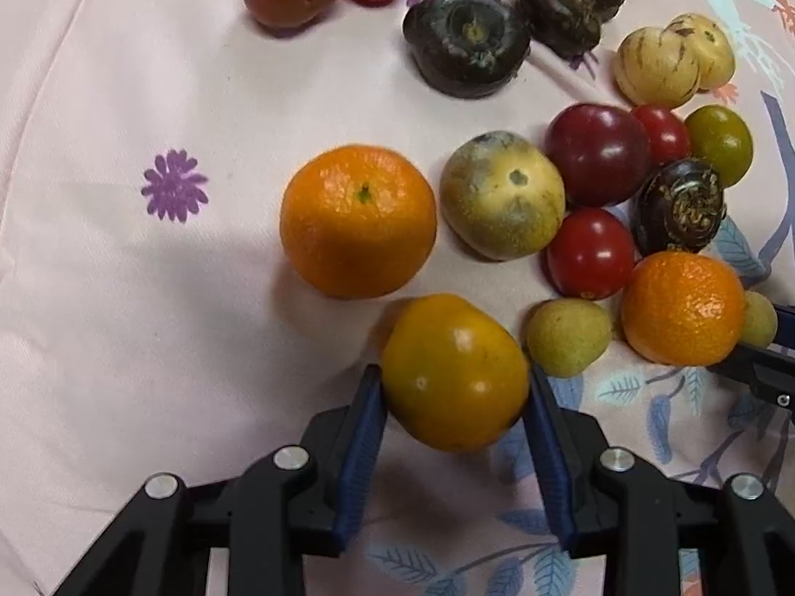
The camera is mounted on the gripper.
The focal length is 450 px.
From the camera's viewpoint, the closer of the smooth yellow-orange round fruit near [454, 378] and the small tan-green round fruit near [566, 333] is the smooth yellow-orange round fruit.
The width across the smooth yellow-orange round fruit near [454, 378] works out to 38 mm.
